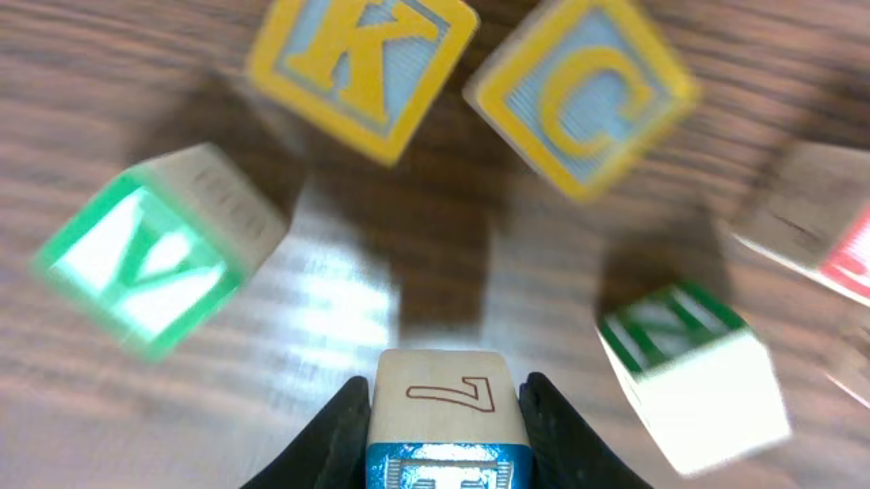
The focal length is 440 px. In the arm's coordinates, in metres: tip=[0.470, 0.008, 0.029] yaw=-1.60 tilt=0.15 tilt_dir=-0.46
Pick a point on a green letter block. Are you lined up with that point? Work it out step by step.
Green letter block: at (177, 232)
Where the gripper would land: (433, 401)
Error right in the picture ≈ -0.049 m
Error up in the picture ≈ 0.037 m
Picture right, in the arm's axes = (cos(yaw), sin(yaw)) = (cos(-1.60), sin(-1.60)) = (-0.029, -1.000)
Picture up, in the arm's axes = (-sin(yaw), cos(yaw)) = (1.000, -0.029)
Move = error right · picture right + error up · picture up = -0.049 · (-0.029, -1.000) + 0.037 · (1.000, -0.029) = (0.038, 0.048) m
New position = tip + move = (0.470, 0.008) + (0.038, 0.048) = (0.508, 0.056) m
Distance to move = √(0.038² + 0.048²) = 0.061 m
Lined up (within 0.02 m)? 0.061 ≥ 0.02, so no
